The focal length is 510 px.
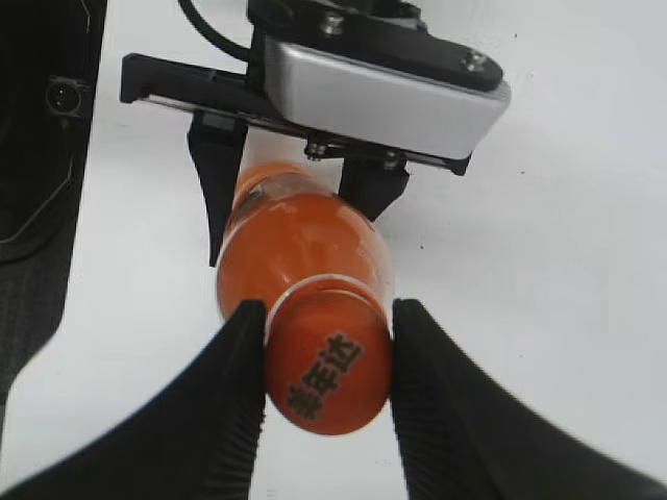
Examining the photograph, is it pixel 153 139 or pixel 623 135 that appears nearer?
pixel 153 139

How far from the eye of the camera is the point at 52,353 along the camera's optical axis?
0.330 m

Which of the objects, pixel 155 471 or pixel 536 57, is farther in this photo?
pixel 536 57

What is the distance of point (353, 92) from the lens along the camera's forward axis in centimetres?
15.3

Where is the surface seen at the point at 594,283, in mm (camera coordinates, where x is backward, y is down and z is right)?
(-403, 41, 202)

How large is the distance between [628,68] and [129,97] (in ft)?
1.177

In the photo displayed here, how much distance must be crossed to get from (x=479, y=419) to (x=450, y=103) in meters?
0.108

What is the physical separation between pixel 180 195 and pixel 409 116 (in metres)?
0.208

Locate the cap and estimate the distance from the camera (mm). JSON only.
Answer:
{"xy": [325, 365], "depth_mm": 102}

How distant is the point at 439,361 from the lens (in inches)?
3.50

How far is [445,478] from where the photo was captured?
0.231 feet

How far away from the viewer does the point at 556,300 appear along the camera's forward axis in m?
0.399

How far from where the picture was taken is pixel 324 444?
1.243 ft

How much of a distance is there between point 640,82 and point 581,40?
0.194ft

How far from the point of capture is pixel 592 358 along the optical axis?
417 mm

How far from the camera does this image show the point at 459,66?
0.157 m

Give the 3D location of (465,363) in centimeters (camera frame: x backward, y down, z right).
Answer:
(-8.9, 2.3, 2.2)
